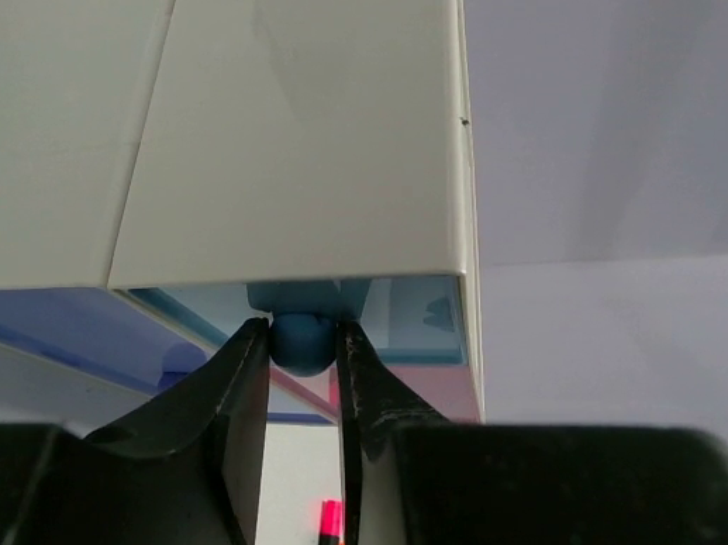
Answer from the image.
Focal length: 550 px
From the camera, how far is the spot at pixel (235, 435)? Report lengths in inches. It's 2.8 inches away.
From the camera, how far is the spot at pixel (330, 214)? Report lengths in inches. It's 4.5 inches away.
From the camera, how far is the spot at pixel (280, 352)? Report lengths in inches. It's 4.5 inches away.
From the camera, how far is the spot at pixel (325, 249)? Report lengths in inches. It's 4.4 inches away.
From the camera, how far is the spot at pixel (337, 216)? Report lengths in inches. It's 4.5 inches away.
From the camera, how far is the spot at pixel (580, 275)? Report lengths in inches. It's 37.8 inches away.
